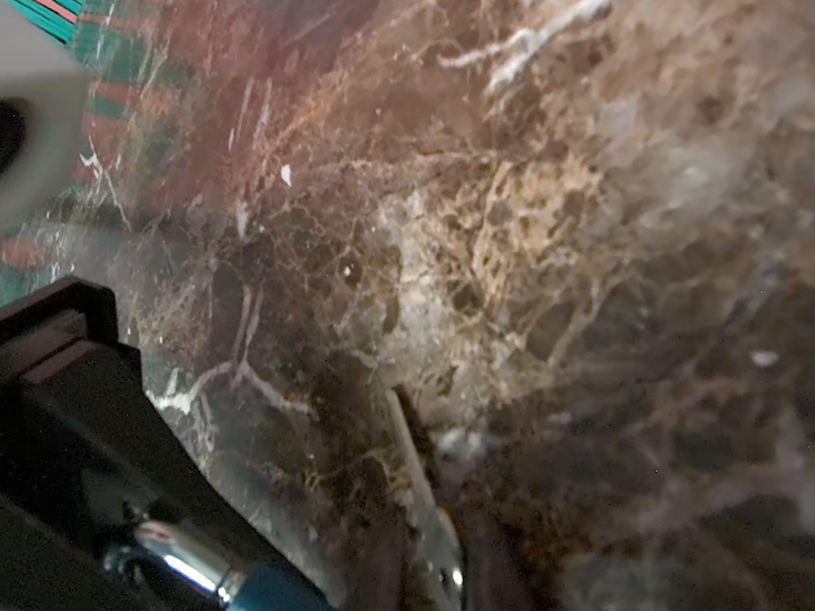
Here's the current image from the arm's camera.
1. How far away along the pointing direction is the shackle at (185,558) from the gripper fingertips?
5 millimeters.
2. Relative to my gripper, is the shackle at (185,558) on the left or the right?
Left.
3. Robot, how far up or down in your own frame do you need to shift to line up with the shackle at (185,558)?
Down 10 millimeters.
